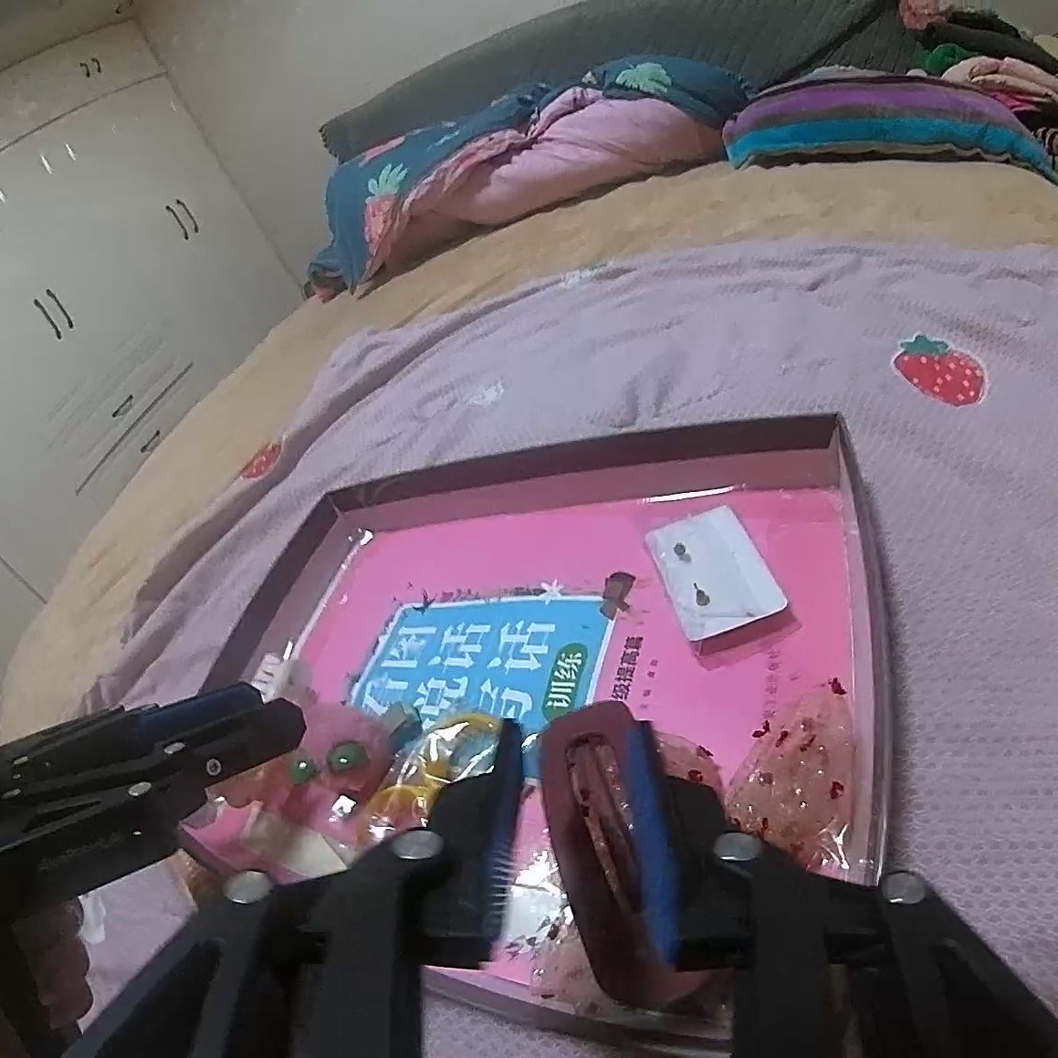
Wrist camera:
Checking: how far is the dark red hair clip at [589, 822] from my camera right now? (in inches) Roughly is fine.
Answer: The depth of the dark red hair clip at [589, 822] is 5 in.
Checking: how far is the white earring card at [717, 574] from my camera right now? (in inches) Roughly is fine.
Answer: The depth of the white earring card at [717, 574] is 8 in.
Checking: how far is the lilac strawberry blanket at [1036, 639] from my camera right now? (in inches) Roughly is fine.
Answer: The depth of the lilac strawberry blanket at [1036, 639] is 6 in.
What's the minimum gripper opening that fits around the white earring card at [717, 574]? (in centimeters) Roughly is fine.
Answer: From the image, the width of the white earring card at [717, 574] is estimated at 4 cm.
